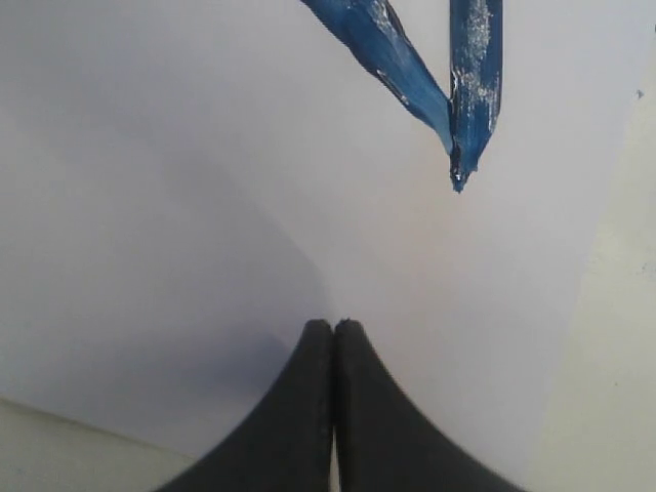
Find the depth of the spot at pixel x=429, y=321.

14.7 cm.

Estimate the real-world distance between the spot at pixel x=331, y=144 and the spot at pixel x=429, y=321.

5.8 cm.

If I'm looking through this camera, how far away is the spot at pixel x=290, y=203?

13.3 cm.

Which is more close to camera, the spot at pixel x=222, y=448 or the spot at pixel x=331, y=144?

The spot at pixel x=222, y=448.

Give the depth of the spot at pixel x=621, y=131 relative to the camera.

19.1 cm.

how far past the spot at pixel x=98, y=435 is the spot at pixel x=431, y=75, depth-wise

4.5 cm.

